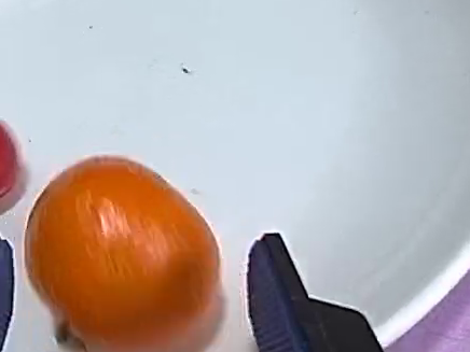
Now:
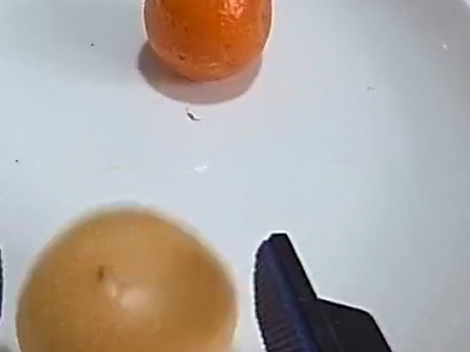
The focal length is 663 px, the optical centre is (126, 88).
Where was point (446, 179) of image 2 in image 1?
[437, 78]
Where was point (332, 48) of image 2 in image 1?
out of view
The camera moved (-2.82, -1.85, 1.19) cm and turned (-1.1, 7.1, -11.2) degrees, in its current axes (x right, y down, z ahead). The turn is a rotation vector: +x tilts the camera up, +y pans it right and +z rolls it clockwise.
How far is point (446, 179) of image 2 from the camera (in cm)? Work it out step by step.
In image 1: (437, 78)
Lens distortion: too large to triangulate
Depth by eye ≈ 18.9 cm
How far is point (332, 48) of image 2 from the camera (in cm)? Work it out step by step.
In image 1: out of view, so can't triangulate
Depth by eye ≈ 24.3 cm
